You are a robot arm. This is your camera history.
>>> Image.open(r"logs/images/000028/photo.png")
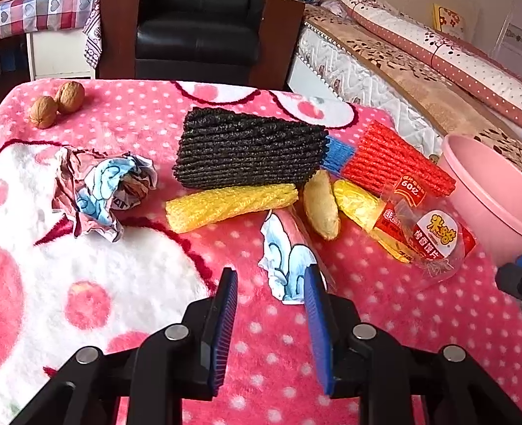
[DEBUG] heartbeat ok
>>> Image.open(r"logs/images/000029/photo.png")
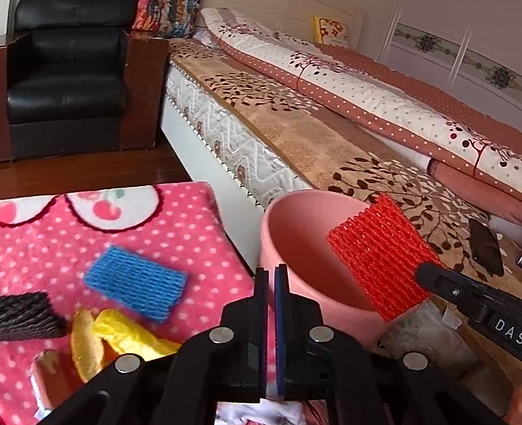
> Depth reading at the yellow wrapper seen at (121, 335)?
about 20.2 centimetres
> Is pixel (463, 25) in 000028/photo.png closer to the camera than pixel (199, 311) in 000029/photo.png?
no
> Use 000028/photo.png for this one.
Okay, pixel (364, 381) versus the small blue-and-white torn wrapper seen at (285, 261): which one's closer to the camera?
pixel (364, 381)
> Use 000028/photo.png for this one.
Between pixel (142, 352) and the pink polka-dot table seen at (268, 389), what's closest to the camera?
pixel (142, 352)
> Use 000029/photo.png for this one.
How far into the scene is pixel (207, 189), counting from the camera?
about 40.3 centimetres
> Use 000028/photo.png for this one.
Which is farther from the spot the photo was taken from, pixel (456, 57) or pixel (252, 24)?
pixel (252, 24)
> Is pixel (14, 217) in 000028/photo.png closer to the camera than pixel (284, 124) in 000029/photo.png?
yes
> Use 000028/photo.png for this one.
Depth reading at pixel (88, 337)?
about 13.6 centimetres
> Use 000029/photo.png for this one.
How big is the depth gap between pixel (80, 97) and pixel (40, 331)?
about 88.0 centimetres
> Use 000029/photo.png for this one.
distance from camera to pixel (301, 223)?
about 43.7 centimetres
